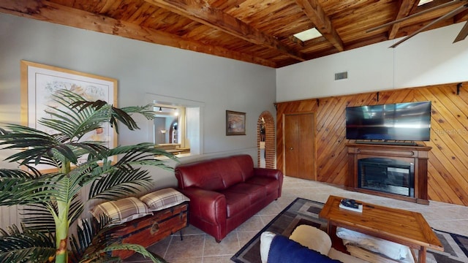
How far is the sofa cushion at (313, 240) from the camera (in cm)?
147.5
